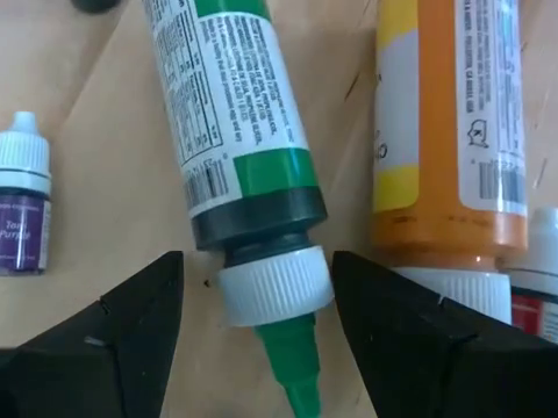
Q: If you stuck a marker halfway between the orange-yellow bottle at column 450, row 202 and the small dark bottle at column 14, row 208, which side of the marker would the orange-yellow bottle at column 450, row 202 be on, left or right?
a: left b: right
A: b
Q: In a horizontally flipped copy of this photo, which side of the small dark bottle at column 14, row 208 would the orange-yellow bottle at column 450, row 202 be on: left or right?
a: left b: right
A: a
